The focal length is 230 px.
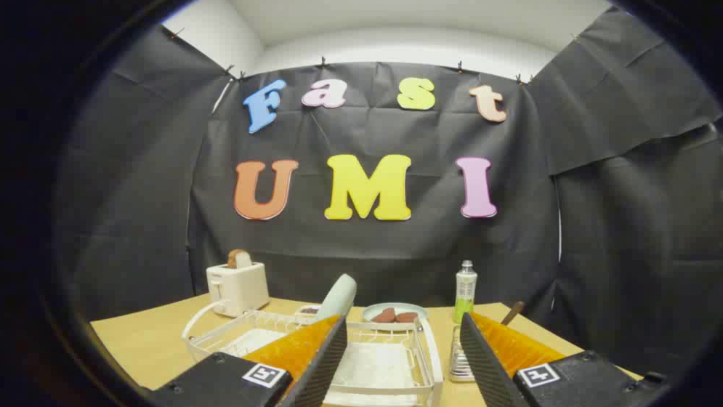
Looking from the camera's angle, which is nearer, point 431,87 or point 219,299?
point 219,299

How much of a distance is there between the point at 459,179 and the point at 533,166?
40.4 centimetres

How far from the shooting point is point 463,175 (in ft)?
3.022

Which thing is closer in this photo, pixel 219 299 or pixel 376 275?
pixel 219 299

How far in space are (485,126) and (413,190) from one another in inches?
20.83

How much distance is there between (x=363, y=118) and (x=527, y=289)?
1.160m

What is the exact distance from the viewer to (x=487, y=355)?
7.2cm

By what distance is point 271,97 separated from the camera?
1.083 metres

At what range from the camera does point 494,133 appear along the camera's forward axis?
948mm

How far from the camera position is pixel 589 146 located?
22.66 inches

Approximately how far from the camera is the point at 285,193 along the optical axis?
3.283 ft

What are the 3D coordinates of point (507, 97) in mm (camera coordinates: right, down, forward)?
(758, -715, 981)

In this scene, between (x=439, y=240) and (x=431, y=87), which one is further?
(x=431, y=87)

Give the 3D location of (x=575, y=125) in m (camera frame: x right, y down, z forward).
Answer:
(0.906, -0.447, 0.644)

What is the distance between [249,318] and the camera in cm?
45.7

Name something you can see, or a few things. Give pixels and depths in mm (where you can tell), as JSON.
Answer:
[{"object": "small metal mesh basket", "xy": [456, 357]}, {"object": "brown handle", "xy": [513, 313], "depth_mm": 256}, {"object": "green bottle", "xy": [466, 291], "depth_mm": 542}, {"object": "small dish", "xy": [394, 313], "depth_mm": 621}, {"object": "toaster", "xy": [236, 286], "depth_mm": 568}, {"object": "pale plate", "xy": [338, 297]}]

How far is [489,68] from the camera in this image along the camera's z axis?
1.031 metres

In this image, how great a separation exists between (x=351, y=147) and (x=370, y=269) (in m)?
0.591
